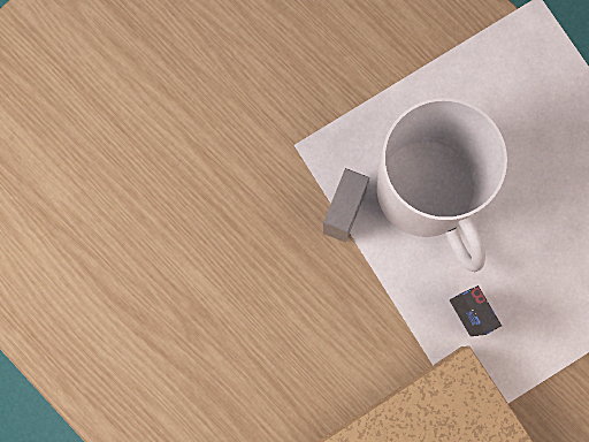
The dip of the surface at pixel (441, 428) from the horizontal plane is 0 degrees.
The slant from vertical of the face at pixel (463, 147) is 2 degrees.
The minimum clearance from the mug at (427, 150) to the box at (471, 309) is 1.1cm.
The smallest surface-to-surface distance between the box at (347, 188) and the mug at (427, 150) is 0.7cm.
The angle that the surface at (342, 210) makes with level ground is 0 degrees.
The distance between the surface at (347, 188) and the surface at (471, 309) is 12.7cm.
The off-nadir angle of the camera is 9 degrees.
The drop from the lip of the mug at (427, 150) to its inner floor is 11.0cm.
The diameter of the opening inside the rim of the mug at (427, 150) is 8.3cm.
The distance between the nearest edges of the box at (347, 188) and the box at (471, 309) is 9.5cm.
